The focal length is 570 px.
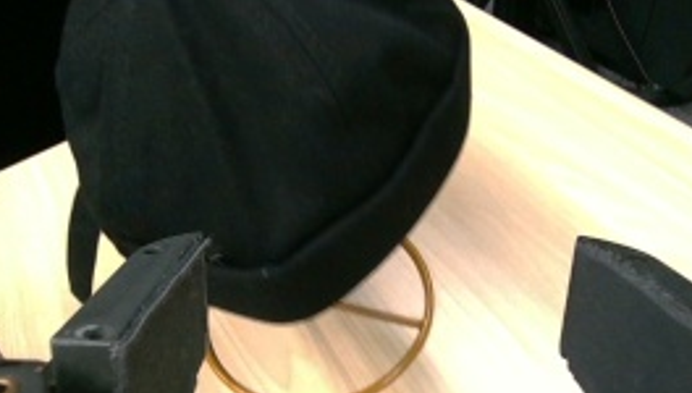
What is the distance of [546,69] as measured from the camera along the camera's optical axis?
0.52 metres

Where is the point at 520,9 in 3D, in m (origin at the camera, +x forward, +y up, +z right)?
(1.541, 0.492, 0.458)

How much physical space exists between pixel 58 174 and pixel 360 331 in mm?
324

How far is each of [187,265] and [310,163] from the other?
0.324 ft

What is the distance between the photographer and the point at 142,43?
0.18 meters

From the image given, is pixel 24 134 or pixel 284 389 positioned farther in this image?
pixel 24 134

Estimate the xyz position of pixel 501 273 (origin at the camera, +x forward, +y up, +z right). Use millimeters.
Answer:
(379, -52, 103)

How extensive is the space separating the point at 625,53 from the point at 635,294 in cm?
157.9

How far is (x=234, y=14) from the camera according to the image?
17.6 centimetres

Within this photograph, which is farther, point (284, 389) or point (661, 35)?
point (661, 35)

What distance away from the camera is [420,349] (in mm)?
348

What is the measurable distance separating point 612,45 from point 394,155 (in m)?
1.49

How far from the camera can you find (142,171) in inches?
7.26

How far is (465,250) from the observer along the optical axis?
39.6 cm

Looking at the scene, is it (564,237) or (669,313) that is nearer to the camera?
(669,313)

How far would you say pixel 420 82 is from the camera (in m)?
0.20

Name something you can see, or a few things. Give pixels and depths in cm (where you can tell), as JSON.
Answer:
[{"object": "black hat", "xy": [260, 98], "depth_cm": 17.6}, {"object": "gold wire stand", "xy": [352, 373]}]

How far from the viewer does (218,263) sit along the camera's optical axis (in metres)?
0.19
